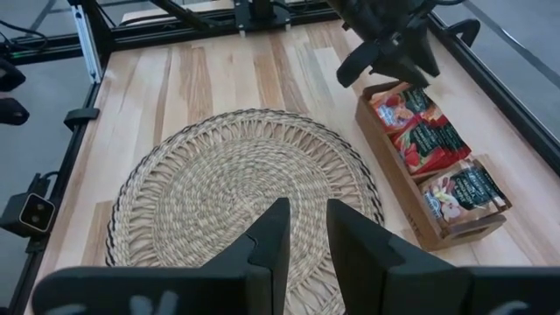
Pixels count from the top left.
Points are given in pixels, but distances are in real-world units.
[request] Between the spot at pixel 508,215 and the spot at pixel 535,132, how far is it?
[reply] 15.5 centimetres
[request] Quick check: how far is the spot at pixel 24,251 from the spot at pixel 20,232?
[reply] 3.5 centimetres
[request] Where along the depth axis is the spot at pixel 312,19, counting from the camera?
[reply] 67.3 centimetres
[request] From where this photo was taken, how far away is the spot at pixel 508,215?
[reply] 37.4 centimetres
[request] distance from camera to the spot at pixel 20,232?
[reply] 35.6 centimetres
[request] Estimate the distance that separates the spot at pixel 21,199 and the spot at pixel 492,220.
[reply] 56.4 centimetres
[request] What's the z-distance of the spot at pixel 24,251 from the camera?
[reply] 37.2 centimetres
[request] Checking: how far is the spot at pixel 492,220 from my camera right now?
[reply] 30.8 centimetres
